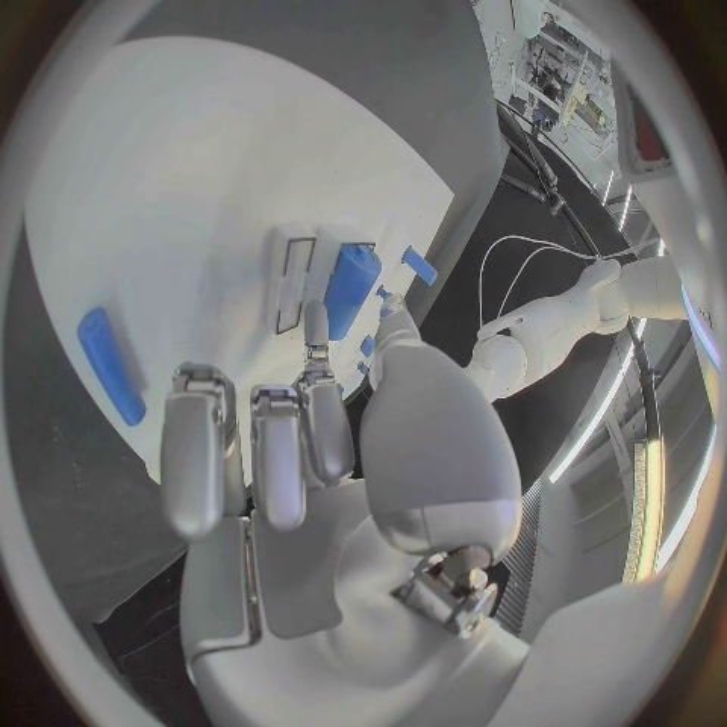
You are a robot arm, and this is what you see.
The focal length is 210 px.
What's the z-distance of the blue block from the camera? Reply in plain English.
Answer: The blue block has a depth from the camera of 0.135 metres.
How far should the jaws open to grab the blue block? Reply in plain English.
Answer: The width across the blue block works out to 0.027 metres.
